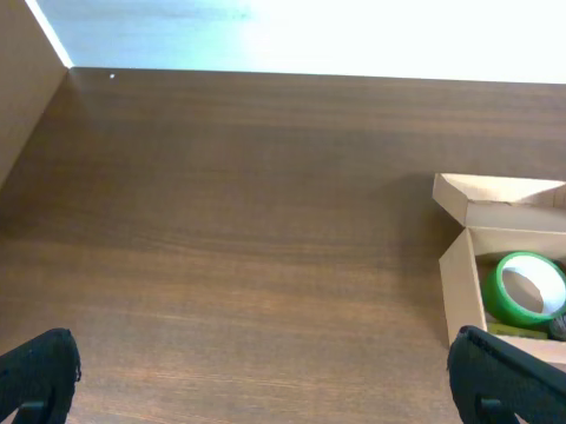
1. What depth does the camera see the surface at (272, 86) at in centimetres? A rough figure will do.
Approx. 77 cm
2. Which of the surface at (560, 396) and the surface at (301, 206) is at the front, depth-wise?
The surface at (560, 396)
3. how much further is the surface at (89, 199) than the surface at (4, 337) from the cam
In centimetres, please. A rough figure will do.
Approx. 12 cm
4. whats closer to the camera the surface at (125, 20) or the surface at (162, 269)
The surface at (162, 269)
